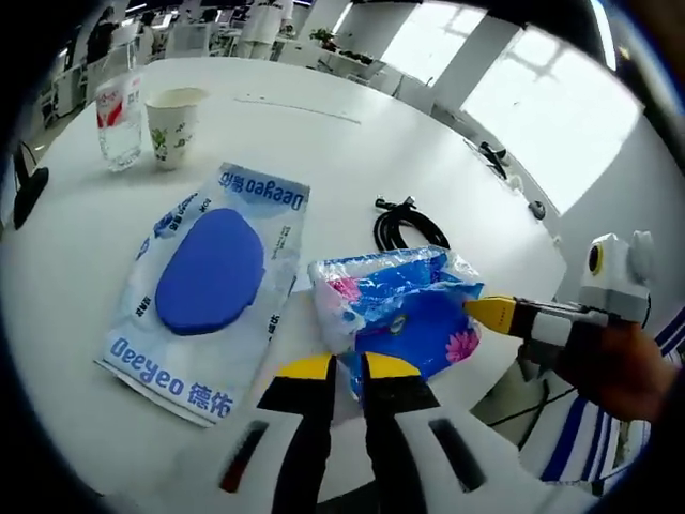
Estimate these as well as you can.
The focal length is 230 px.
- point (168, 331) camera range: 0.110 meters.
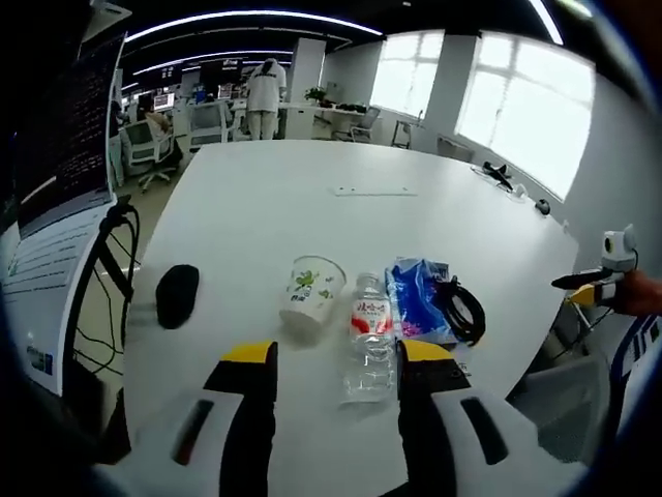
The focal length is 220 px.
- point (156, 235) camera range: 0.334 meters.
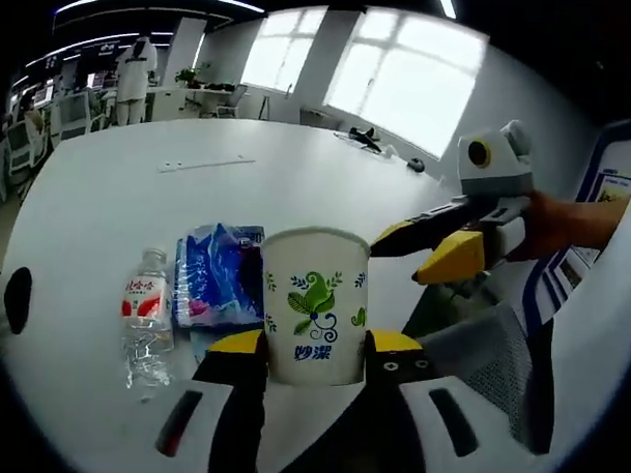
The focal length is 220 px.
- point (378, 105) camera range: 2.271 meters.
